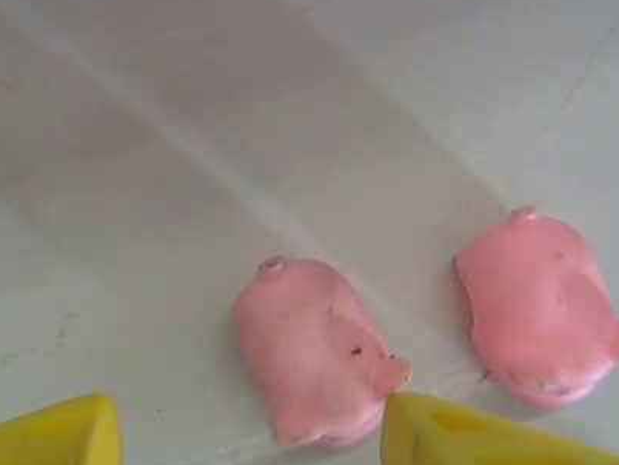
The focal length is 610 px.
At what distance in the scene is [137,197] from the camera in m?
0.14

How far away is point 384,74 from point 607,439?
11.3cm

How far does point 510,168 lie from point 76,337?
0.12 metres

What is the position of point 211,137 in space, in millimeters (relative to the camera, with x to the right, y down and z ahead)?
(-24, -23, 147)

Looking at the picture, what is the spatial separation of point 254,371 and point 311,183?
48mm

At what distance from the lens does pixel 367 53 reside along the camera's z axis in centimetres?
15.3

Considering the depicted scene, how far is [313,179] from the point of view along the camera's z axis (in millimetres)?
153

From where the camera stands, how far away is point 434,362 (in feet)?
0.53

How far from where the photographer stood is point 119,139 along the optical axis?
0.471 ft

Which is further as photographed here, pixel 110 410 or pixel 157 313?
pixel 157 313

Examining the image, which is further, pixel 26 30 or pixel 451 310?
pixel 451 310

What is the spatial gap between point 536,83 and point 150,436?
5.24 inches

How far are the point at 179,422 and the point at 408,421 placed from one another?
0.277 feet

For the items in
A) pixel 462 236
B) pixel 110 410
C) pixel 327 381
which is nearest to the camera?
pixel 110 410

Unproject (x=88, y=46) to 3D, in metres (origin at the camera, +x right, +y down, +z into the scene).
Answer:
(-0.054, -0.045, 0.141)

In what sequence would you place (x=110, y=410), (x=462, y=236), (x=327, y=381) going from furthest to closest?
1. (x=462, y=236)
2. (x=327, y=381)
3. (x=110, y=410)

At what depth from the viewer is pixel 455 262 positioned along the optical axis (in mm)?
160

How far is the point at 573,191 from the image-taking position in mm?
165

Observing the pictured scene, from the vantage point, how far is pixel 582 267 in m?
0.14

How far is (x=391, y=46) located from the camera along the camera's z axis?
154mm

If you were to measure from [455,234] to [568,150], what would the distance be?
38mm

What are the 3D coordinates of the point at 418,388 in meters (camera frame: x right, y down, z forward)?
(0.027, 0.040, 0.161)

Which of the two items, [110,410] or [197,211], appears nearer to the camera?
[110,410]
